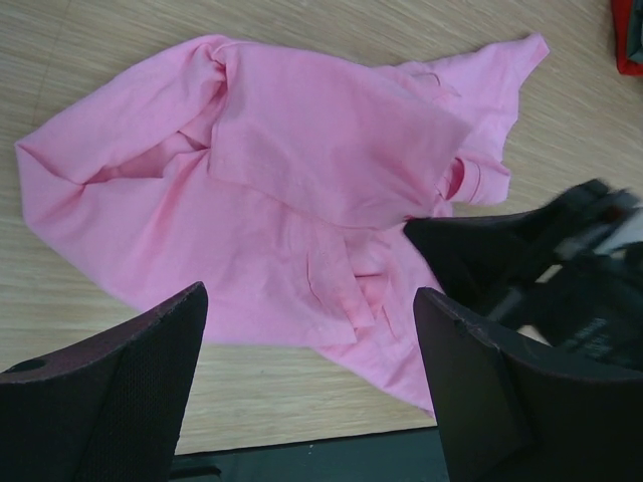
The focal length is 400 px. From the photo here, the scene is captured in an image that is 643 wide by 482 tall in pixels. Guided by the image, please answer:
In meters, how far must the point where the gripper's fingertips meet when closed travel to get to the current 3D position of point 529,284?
0.124

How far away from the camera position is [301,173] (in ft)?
0.945

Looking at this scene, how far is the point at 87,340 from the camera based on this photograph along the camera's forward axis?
9.1 centimetres

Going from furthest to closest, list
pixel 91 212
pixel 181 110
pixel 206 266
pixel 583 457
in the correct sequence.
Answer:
pixel 206 266 → pixel 181 110 → pixel 91 212 → pixel 583 457

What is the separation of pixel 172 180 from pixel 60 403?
0.724 feet

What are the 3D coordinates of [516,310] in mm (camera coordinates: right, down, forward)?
(103, 36, 208)

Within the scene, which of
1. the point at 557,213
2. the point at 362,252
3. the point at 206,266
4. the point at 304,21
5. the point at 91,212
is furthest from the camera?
the point at 362,252

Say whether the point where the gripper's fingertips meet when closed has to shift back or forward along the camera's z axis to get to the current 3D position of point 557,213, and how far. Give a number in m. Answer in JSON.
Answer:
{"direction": "forward", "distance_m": 0.042}

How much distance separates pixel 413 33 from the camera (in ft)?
1.229

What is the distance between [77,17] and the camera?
252 mm

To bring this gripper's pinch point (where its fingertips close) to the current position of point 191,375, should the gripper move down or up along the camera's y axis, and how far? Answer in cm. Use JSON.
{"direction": "down", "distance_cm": 2.5}

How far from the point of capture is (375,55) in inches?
14.09

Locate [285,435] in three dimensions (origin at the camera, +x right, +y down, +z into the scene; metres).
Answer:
(-0.033, 0.173, 0.354)

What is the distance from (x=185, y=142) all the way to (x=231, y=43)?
0.076 metres

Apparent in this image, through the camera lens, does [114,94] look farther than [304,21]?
No

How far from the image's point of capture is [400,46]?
369mm

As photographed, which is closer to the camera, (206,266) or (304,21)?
(206,266)

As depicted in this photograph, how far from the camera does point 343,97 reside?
290 millimetres

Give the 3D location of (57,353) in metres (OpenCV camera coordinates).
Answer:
(-0.056, 0.023, 0.083)

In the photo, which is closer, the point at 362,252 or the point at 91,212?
the point at 91,212

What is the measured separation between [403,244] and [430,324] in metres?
0.271

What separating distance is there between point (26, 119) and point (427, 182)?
27.3 cm

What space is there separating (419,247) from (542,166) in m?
0.307

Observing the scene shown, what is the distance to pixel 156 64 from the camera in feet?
0.857

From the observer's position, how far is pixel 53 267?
260mm

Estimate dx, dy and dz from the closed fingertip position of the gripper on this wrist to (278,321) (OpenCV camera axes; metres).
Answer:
(-0.033, 0.046, 0.176)

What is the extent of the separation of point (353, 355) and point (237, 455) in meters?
0.133
